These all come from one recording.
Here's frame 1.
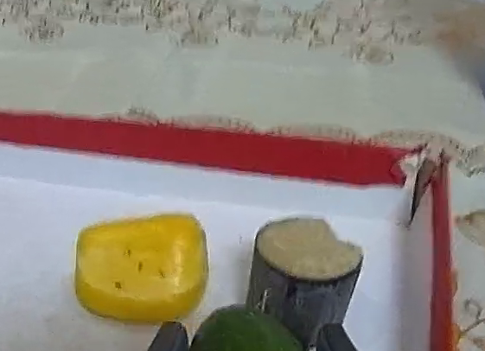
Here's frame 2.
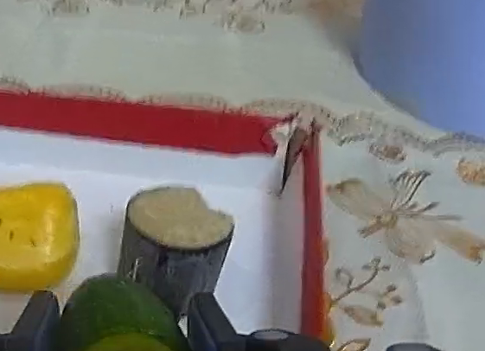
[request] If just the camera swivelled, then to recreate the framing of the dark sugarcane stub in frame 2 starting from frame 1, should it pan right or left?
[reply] right
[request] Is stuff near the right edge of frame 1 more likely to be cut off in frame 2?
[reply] no
